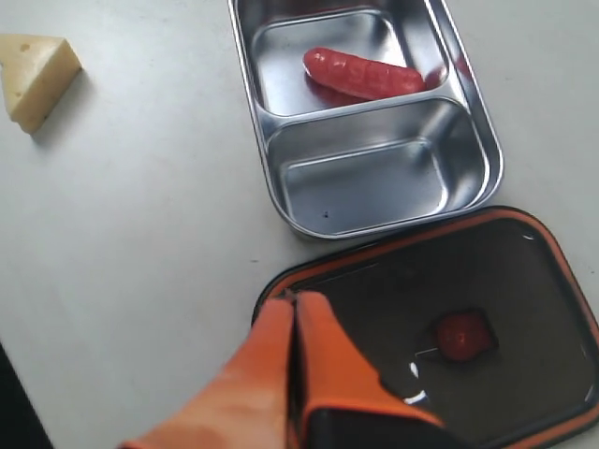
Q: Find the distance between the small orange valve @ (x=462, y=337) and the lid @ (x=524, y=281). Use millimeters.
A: 65 millimeters
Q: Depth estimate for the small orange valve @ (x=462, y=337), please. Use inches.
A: 12.3 inches
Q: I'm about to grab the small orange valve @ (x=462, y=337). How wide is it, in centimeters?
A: 3.9 centimeters
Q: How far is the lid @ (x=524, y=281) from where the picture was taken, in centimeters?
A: 33.2 centimeters
